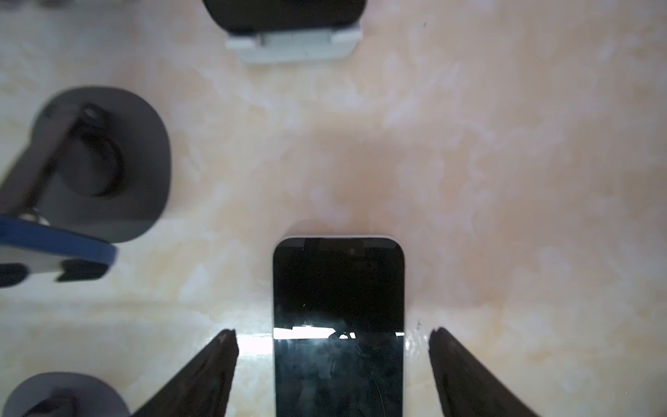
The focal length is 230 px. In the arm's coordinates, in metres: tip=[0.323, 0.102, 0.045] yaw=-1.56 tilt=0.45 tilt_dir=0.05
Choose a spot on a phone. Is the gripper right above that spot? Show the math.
Phone: at (339, 278)
Spot straight below the gripper: (333, 311)
Error right in the image ≈ 0.003 m
Error up in the image ≈ 0.017 m
Image right, in the arm's axes = (cos(yaw), sin(yaw)) = (cos(-1.56), sin(-1.56)) = (0.011, -1.000)
Image up, in the arm's axes = (-sin(yaw), cos(yaw)) = (1.000, 0.011)
Move = error right × image right + error up × image up = 0.003 × (0.011, -1.000) + 0.017 × (1.000, 0.011) = (0.017, -0.003) m
Goal = tip + move = (0.323, 0.102) + (0.017, -0.003) = (0.340, 0.099) m
Distance to move = √(0.017² + (-0.003)²) = 0.017 m
Lined up (within 0.02 m)? 0.017 < 0.02, so yes
